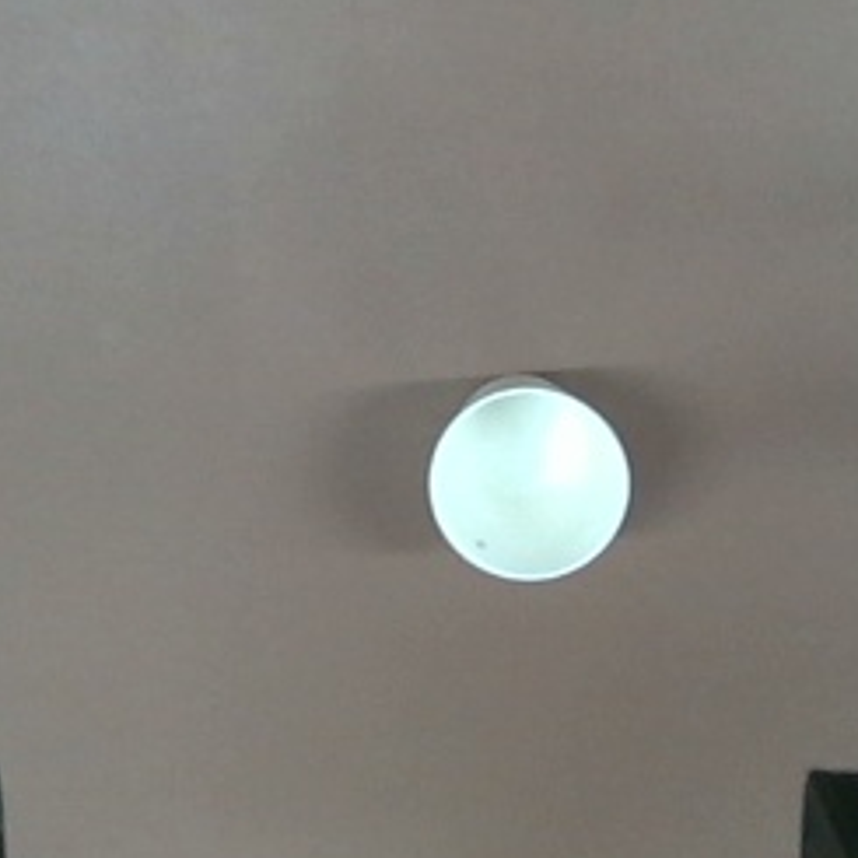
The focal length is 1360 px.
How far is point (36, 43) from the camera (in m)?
0.581
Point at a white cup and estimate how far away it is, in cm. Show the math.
Position in the image: (527, 471)
Edge pixels: (458, 414), (597, 553)
Apparent size = sqrt((597 - 458)^2 + (553 - 414)^2) = 197 px
True size ≈ 8.1 cm
Depth = focal length * true size / apparent size = 1360 * 8.1 / 197 = 55.9 cm
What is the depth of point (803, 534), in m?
0.620
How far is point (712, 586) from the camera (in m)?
0.623
